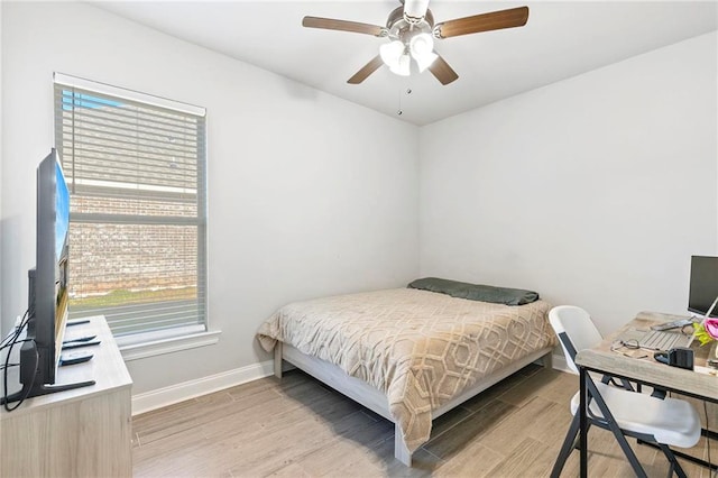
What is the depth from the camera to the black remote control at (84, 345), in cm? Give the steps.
Edge pixels: (62, 347), (100, 341)
Real span across the line of sight ≈ 17.8 cm
Span in the image = √((100 - 62)² + (347 - 341)²) = 38 px
Focal length ≈ 320 px
Distance = focal length × real span / span in the image = 320 × 17.8 / 38 = 149.9 cm
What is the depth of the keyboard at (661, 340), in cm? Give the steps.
Edge pixels: (638, 340), (690, 342)
Real span across the line of sight ≈ 24.8 cm
Span in the image = √((690 - 638)² + (342 - 340)²) = 52 px
Distance = focal length × real span / span in the image = 320 × 24.8 / 52 = 152.6 cm
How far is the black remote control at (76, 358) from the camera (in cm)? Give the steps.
Edge pixels: (59, 361), (93, 357)
Real span across the line of sight ≈ 13.8 cm
Span in the image = √((93 - 59)² + (361 - 357)²) = 34 px
Distance = focal length × real span / span in the image = 320 × 13.8 / 34 = 129.9 cm
